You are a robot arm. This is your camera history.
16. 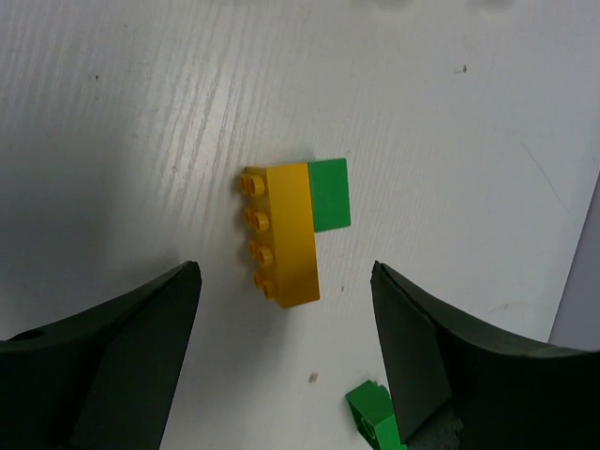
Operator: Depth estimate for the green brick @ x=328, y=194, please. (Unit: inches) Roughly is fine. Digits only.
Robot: 6
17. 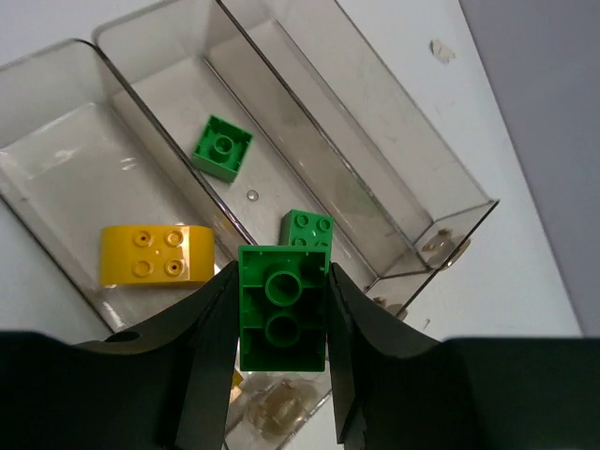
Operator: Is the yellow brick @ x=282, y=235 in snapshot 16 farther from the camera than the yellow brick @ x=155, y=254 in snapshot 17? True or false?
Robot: False.
